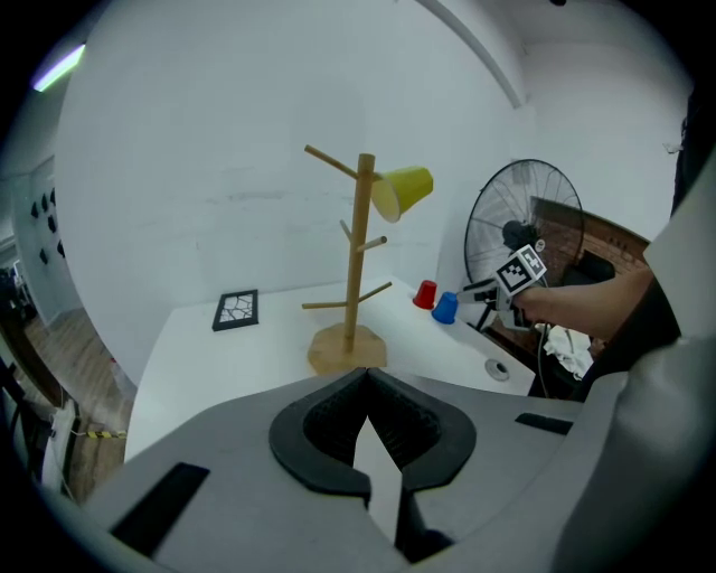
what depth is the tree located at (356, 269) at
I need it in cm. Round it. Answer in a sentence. Relative to the camera, the tree located at (356, 269) sits at a depth of 25 centimeters.
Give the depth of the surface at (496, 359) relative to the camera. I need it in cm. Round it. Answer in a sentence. The surface at (496, 359) lies at roughly 34 centimeters from the camera.
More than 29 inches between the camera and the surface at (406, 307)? no
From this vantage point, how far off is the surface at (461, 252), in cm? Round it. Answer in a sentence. From the lens, the surface at (461, 252) is about 95 centimeters away.
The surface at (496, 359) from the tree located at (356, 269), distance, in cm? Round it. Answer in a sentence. The Euclidean distance from the surface at (496, 359) to the tree located at (356, 269) measures 41 centimeters.
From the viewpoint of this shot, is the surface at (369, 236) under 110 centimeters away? yes
